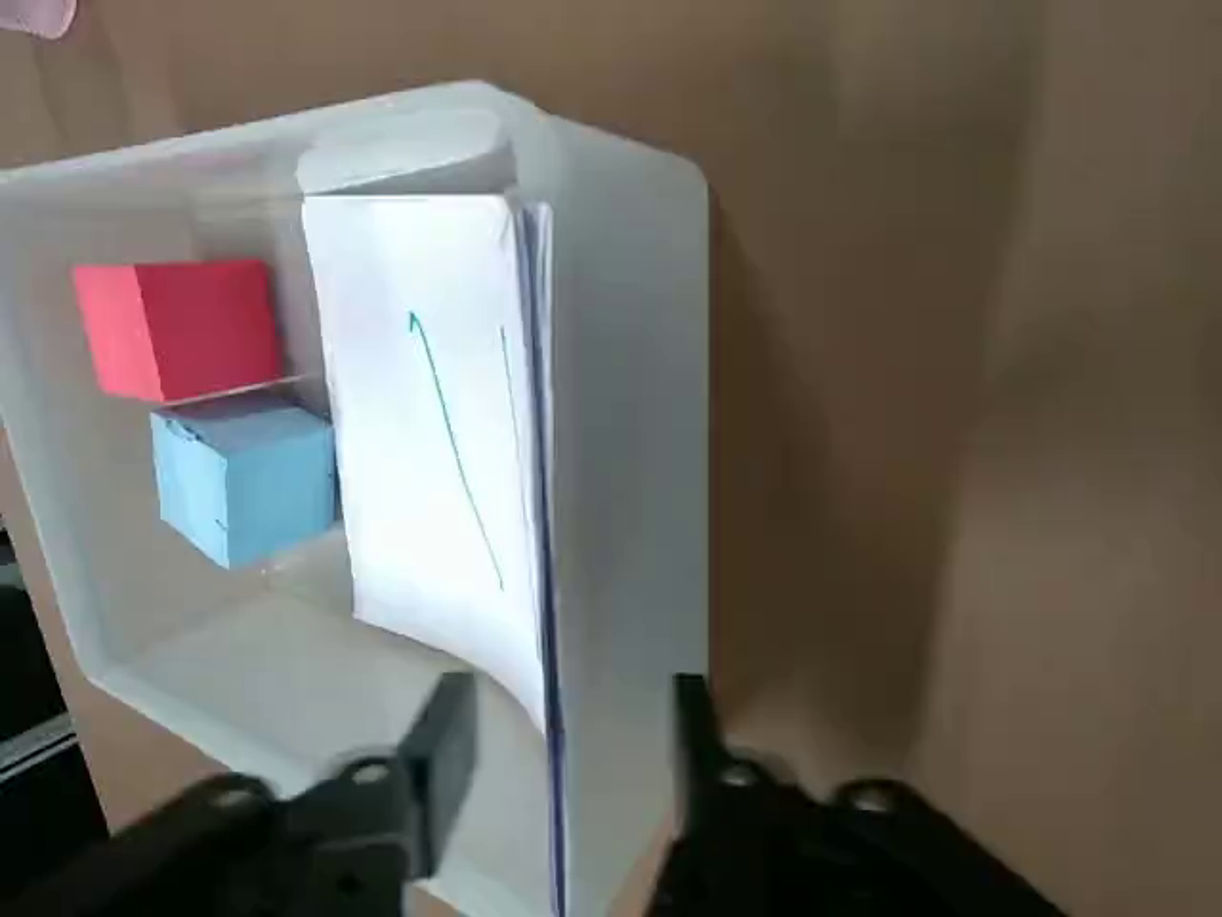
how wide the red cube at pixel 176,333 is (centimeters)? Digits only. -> 6.0
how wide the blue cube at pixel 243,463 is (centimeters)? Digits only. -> 8.2
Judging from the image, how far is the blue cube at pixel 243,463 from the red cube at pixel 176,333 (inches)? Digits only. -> 2.6
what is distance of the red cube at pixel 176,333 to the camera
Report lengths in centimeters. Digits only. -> 33.2
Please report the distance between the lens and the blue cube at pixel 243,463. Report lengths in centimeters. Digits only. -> 32.9
